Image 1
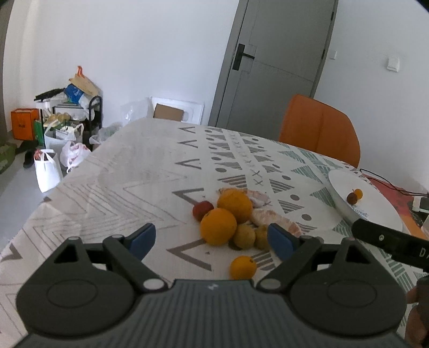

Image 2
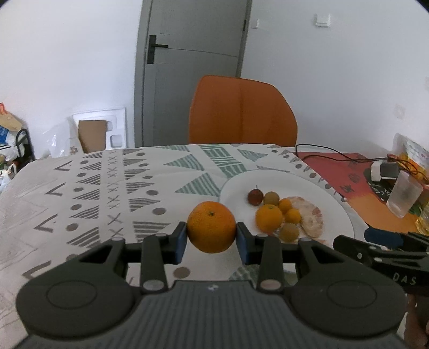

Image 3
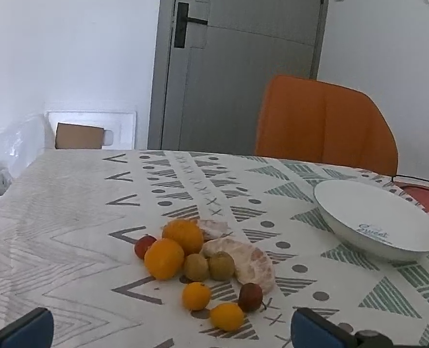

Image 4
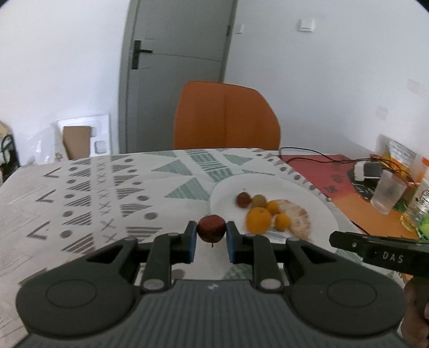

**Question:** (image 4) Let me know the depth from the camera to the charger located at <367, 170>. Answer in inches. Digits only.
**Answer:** 20.2

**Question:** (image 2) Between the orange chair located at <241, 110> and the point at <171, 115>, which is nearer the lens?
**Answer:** orange chair located at <241, 110>

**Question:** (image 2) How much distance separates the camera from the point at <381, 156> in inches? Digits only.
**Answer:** 24.5

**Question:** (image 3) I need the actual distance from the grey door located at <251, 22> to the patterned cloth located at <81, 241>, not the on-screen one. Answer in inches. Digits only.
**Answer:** 67.6

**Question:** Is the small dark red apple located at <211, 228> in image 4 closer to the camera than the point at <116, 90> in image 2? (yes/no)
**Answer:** Yes.

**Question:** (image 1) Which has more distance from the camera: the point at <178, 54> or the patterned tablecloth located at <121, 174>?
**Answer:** point at <178, 54>

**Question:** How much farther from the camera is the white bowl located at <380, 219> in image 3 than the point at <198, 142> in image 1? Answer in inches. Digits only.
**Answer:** 4.2

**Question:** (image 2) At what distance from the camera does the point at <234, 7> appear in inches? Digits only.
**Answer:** 48.0

